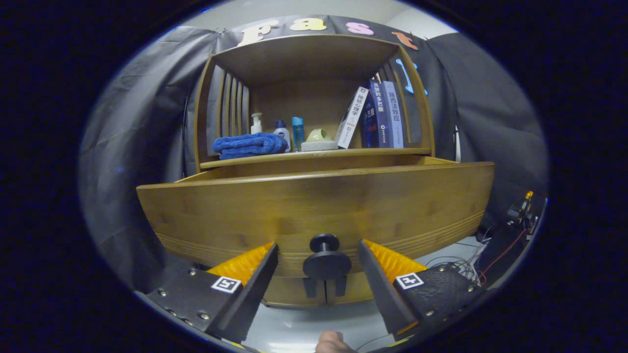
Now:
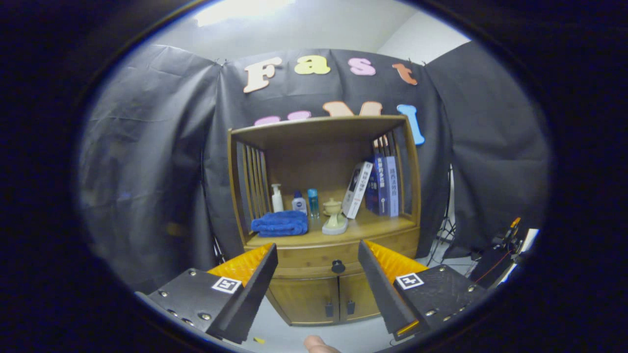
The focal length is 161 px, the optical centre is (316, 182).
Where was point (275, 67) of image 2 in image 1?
[271, 27]
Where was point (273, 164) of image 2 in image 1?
[258, 100]
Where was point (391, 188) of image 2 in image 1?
[392, 113]
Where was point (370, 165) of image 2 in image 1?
[365, 90]
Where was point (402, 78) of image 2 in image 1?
[402, 42]
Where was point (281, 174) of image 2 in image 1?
[266, 108]
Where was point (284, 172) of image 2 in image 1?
[268, 106]
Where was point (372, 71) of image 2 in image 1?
[370, 32]
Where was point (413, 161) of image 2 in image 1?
[414, 76]
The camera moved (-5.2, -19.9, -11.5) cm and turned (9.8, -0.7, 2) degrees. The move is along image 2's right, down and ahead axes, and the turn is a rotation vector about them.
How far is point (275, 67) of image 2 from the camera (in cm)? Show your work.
In image 1: (271, 27)
Lens distortion: too large to triangulate
Depth by eye ≈ 77.9 cm
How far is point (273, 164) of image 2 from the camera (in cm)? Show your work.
In image 1: (258, 100)
Lens distortion: too large to triangulate
Depth by eye ≈ 76.4 cm
